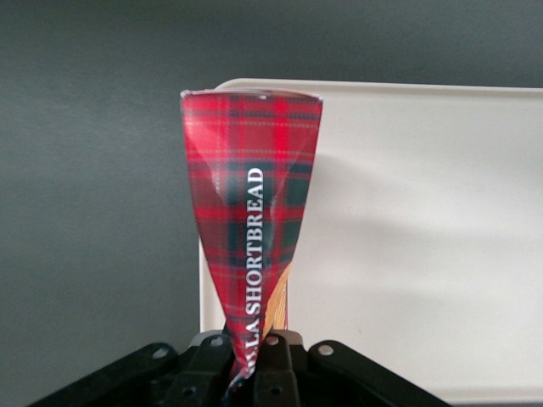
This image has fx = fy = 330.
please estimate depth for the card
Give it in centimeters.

Not found

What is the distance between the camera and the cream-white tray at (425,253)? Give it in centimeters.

28

